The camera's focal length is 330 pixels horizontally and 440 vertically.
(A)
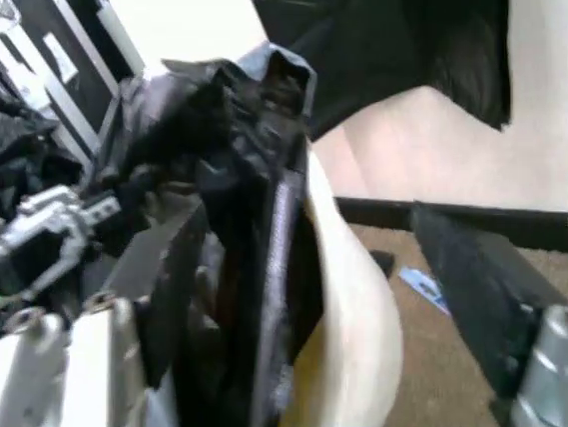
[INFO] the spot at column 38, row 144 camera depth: 1.01m
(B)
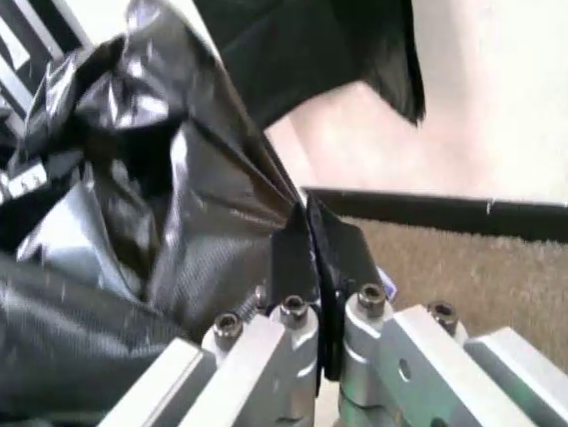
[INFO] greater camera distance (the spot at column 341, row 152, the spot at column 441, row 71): the spot at column 341, row 152
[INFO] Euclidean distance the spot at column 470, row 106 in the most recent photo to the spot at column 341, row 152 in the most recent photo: 0.21m
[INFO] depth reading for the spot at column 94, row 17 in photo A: 1.09m
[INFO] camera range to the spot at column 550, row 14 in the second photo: 0.31m
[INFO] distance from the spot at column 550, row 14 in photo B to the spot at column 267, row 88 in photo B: 0.32m
